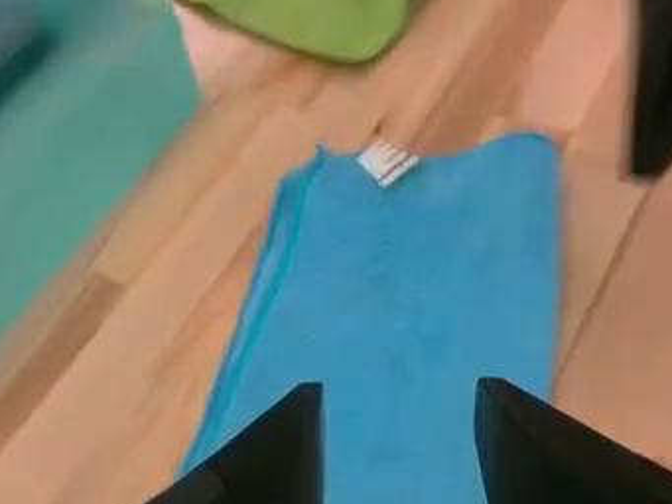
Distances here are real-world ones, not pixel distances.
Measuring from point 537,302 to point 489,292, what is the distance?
2.1 cm

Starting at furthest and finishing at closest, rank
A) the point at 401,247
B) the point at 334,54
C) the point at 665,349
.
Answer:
1. the point at 334,54
2. the point at 401,247
3. the point at 665,349

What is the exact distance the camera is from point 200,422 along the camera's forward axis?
0.287 m

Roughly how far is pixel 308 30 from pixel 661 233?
0.258 meters

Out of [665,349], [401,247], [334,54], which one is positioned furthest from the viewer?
[334,54]

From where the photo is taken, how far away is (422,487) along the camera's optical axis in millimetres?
244

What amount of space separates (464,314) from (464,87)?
150mm

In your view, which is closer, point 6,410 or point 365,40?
point 6,410

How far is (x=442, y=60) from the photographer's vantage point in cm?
38.9

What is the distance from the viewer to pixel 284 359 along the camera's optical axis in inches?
11.61

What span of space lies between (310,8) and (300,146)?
0.121m

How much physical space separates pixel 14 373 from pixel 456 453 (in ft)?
0.764

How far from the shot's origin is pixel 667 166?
20.3cm

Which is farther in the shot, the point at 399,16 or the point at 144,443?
the point at 399,16

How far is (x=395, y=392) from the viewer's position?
0.270 meters

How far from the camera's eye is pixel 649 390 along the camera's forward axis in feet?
0.810

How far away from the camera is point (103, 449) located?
0.291 metres

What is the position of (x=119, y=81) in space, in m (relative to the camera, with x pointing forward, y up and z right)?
(0.365, 0.095, -0.122)

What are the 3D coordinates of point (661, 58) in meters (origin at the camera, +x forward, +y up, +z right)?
(0.199, 0.059, 0.100)

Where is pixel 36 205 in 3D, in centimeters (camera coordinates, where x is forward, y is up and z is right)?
(34.4, 2.4, -16.1)

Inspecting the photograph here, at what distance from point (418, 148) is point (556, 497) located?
29.4 centimetres

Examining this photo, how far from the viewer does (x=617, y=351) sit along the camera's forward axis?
0.850 ft
